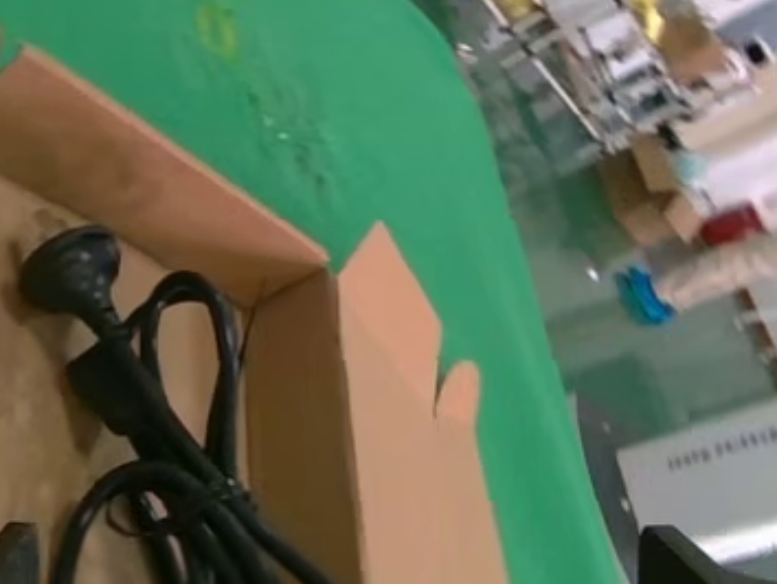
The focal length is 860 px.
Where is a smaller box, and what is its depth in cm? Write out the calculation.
Location: (648, 200)
Edges: (623, 152), (671, 239)
Span in pixels = √((671 − 623)² + (239 − 152)²) = 99 px
Actual span ≈ 59.9 cm
Distance = focal length × actual span / span in pixels = 860 × 59.9 / 99 = 520.3 cm
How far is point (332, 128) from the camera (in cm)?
59.9
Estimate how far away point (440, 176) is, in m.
0.726
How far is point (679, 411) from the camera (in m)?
4.231
